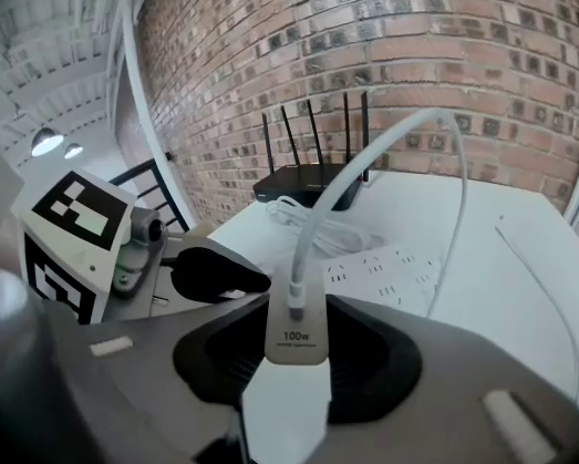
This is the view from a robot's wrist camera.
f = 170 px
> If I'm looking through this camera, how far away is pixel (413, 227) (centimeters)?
23.0
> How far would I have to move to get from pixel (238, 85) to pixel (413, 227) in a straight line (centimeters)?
74.3
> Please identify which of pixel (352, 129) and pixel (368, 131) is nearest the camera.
pixel (368, 131)
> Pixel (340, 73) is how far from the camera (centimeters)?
31.6
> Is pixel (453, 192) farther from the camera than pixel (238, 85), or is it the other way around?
pixel (238, 85)
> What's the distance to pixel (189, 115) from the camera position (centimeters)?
77.3
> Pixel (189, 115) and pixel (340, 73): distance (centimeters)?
89.7
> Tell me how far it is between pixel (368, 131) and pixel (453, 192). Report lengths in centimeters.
23.8
